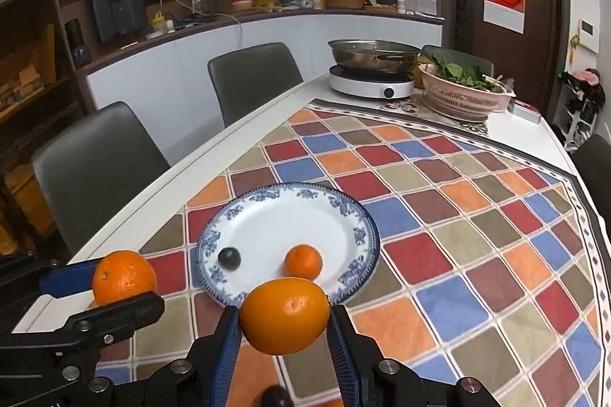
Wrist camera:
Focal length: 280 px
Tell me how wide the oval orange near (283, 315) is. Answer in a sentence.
I'd put it at 35 mm.
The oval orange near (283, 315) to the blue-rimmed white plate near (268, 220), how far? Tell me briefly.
Approximately 273 mm.
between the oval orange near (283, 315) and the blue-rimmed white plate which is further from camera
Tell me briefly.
The blue-rimmed white plate.
